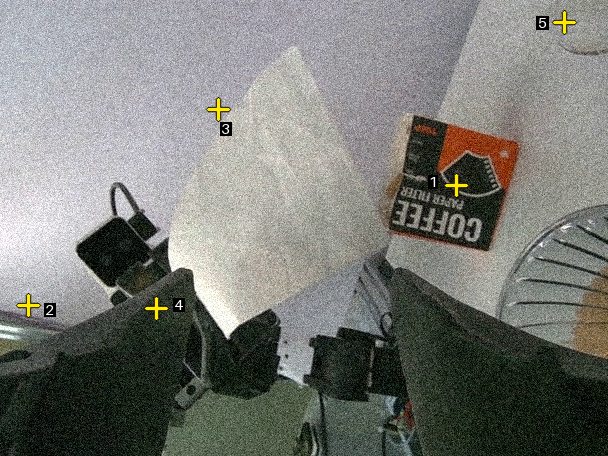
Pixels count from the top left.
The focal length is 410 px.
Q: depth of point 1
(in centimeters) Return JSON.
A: {"estimate_cm": 47}
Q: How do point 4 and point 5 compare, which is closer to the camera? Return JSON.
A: {"estimate": "point 4"}
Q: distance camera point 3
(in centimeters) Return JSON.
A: {"estimate_cm": 72}
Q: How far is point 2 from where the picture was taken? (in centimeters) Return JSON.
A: {"estimate_cm": 78}
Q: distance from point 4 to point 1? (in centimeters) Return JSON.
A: {"estimate_cm": 43}
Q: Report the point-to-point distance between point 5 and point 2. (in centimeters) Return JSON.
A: {"estimate_cm": 92}
